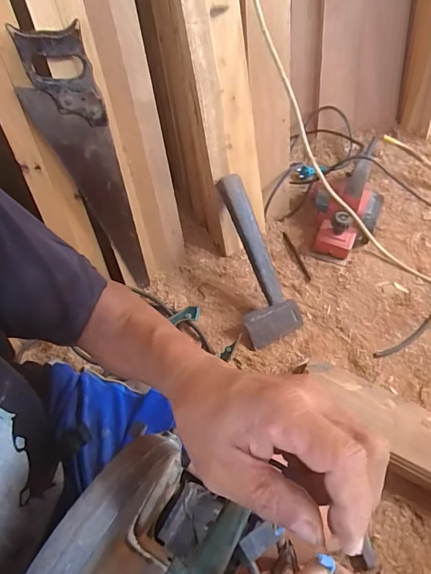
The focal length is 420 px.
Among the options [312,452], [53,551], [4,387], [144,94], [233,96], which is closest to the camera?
[312,452]

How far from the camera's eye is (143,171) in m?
0.753

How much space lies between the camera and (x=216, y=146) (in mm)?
818

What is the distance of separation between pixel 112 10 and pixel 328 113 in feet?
2.321

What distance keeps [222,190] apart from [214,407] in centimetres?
63.8

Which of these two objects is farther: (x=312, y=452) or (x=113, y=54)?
(x=113, y=54)

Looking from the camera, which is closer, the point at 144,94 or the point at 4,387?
the point at 4,387

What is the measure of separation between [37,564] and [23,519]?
145mm

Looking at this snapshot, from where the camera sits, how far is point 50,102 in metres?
0.599

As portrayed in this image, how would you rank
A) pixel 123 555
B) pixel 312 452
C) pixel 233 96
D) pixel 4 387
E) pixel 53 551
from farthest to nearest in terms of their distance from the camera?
pixel 233 96
pixel 4 387
pixel 123 555
pixel 53 551
pixel 312 452

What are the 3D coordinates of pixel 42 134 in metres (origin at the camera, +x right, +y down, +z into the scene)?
(-0.262, -0.232, 0.632)

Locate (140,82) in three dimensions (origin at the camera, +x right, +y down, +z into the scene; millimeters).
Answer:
(-119, -323, 664)

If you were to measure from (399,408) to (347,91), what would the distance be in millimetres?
934

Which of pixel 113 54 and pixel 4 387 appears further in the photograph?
pixel 113 54

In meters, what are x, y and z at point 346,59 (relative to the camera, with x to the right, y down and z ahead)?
(0.366, -0.637, 1.196)

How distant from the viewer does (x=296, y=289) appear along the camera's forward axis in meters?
0.924

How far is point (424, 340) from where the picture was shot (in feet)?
2.820

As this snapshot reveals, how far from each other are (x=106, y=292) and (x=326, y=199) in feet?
2.215

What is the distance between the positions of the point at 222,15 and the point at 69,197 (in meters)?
0.394

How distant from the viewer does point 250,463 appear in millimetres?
234

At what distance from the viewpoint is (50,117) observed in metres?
0.616

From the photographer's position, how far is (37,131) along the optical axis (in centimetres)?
62.8

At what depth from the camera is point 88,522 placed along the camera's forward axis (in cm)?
26.7
